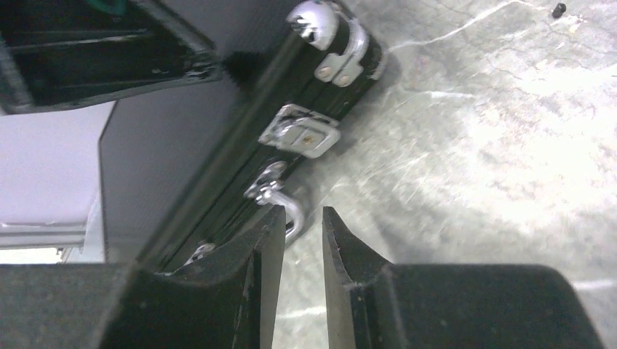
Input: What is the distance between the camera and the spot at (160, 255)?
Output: 23.3 cm
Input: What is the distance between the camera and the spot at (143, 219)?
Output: 23.9 cm
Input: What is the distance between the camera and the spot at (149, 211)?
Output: 23.4 cm
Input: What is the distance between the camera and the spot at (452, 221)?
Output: 14.8 cm
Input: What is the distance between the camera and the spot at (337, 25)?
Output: 14.0 cm
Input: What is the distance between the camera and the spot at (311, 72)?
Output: 15.0 cm
